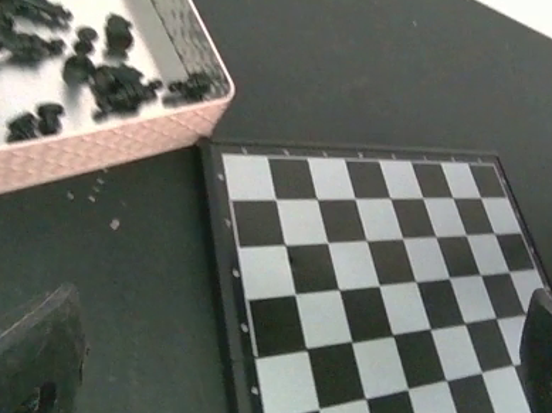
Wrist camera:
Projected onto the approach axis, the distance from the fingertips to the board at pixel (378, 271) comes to 22.5 cm.
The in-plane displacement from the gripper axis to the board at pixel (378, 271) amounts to 4.6 cm right and 17.4 cm down.
